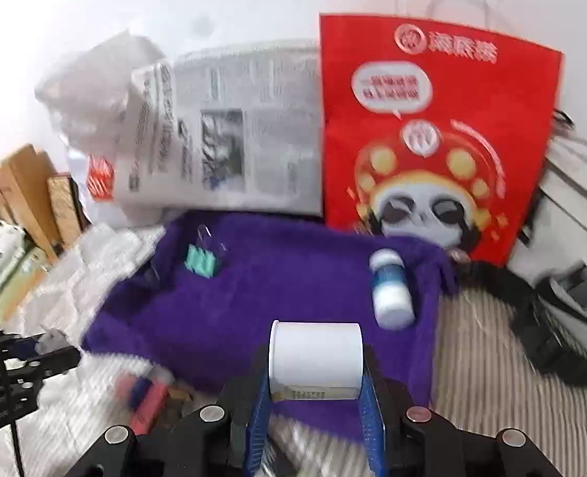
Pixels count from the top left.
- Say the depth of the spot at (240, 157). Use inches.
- 14.6in
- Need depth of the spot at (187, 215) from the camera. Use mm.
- 419mm
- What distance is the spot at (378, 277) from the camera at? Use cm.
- 30.3cm
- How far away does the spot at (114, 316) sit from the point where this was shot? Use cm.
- 29.9cm
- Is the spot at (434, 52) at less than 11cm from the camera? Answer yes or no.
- no
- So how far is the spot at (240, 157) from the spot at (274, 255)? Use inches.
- 5.0in
